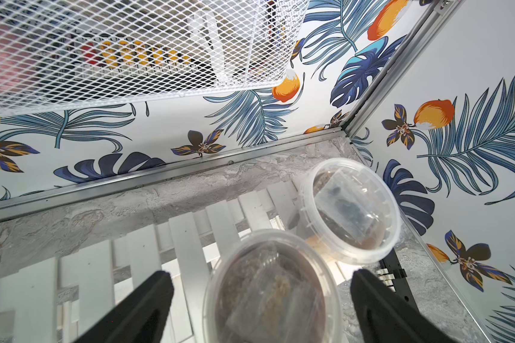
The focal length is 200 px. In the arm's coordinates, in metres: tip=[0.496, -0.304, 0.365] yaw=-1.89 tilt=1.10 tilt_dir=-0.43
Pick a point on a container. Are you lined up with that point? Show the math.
Container: pixel (349, 212)
Going straight down, the gripper lands at: (222, 310)
Gap right in the image: about 0.062 m
Gap up in the image: about 0.042 m
Image right, in the arm's axes = (cos(yaw), sin(yaw)) = (cos(-1.89), sin(-1.89)) = (-0.314, -0.949)
Image up, in the arm's axes = (-sin(yaw), cos(yaw)) = (0.949, -0.314)
Move = gap right * image right + gap up * image up = 0.062 * (-0.314, -0.949) + 0.042 * (0.949, -0.314) = (0.020, -0.072) m
New position = tip + move = (0.496, -0.304) + (0.020, -0.072) = (0.516, -0.376) m
Length of the move = sqrt(0.020^2 + (-0.072)^2) = 0.075 m
Lined up (within 0.02 m)? 0.075 >= 0.02, so no
